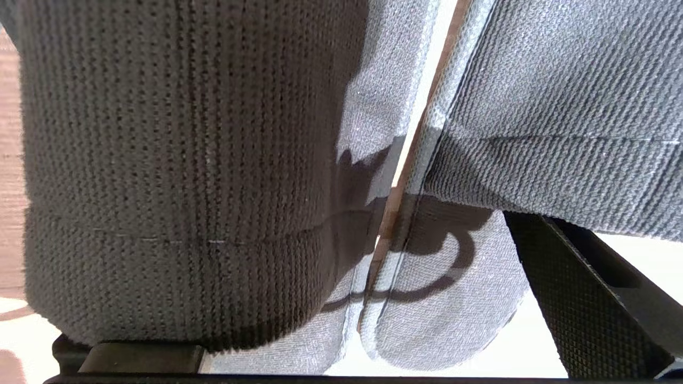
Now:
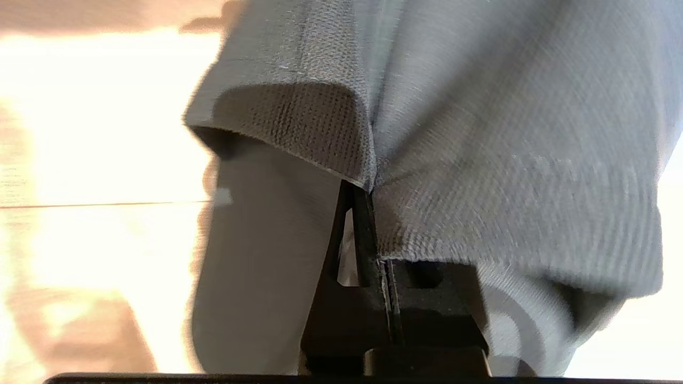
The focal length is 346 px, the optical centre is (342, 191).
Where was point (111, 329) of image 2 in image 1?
out of view
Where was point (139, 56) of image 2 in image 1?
out of view
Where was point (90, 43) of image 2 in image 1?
out of view
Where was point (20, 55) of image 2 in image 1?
out of view
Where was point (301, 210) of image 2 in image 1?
out of view
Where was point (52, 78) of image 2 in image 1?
out of view
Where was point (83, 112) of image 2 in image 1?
out of view
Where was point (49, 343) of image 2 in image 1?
out of view
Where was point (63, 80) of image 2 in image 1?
out of view
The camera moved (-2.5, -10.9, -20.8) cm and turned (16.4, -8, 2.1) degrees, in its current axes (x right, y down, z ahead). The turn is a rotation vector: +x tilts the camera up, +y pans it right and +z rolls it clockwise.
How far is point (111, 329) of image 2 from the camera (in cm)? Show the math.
In image 1: out of view, so can't triangulate
Depth by eye ≈ 28.6 cm
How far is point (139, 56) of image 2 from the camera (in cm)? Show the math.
In image 1: out of view, so can't triangulate
Depth by eye ≈ 22.3 cm
